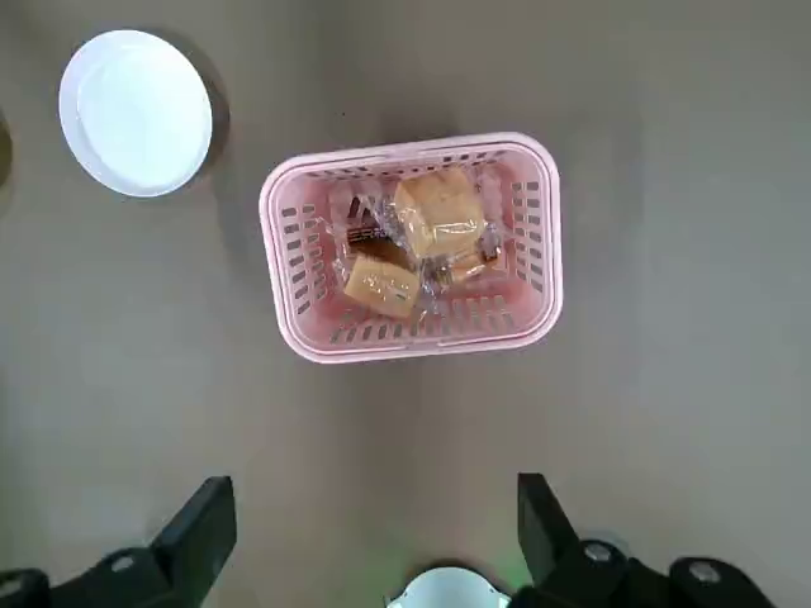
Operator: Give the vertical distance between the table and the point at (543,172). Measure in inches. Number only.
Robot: 5.6
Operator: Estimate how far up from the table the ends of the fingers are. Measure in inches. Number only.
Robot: 18.5
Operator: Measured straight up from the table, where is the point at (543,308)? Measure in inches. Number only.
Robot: 5.6
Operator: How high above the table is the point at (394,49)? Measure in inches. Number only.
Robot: 0.0
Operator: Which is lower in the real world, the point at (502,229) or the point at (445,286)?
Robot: point at (502,229)
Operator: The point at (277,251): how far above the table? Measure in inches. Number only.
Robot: 5.9
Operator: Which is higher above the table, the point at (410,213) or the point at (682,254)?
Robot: point at (410,213)
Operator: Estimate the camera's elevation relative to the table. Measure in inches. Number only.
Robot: 23.9
